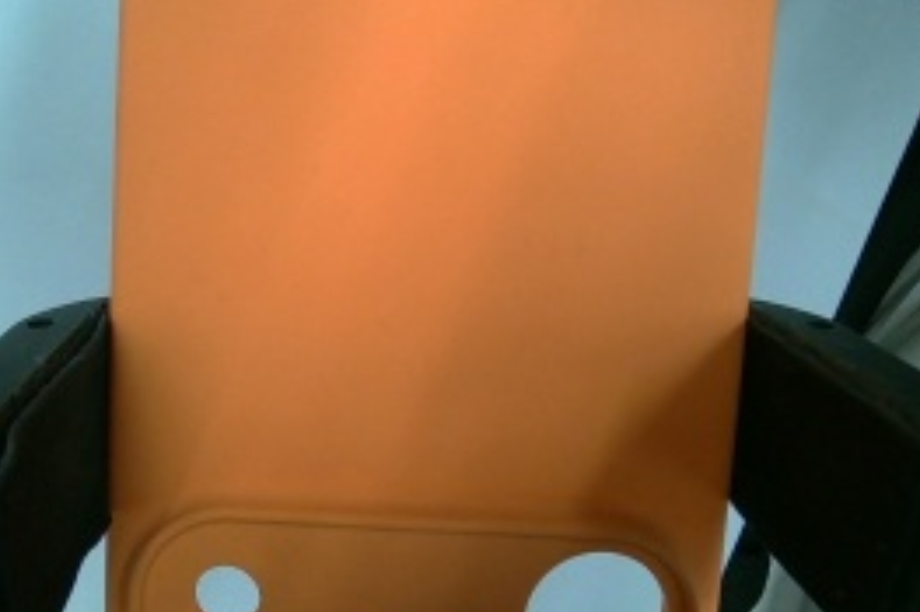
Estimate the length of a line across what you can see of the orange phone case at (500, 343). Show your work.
Actual size ≈ 6.9 cm
Endpoints: (116, 336), (738, 348)
Size in pixels = √((738 − 116)² + (348 − 336)²) = 622 px
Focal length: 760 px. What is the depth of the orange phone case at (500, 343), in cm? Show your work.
Distance = focal length × actual size / size in pixels = 760 × 6.9 / 622 = 8.4 cm
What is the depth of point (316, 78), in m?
0.080
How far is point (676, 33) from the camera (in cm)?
8.1
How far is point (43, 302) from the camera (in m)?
0.196
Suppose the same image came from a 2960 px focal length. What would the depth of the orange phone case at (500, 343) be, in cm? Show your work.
Distance = focal length × actual size / size in pixels = 2960 × 6.9 / 622 = 32.8 cm
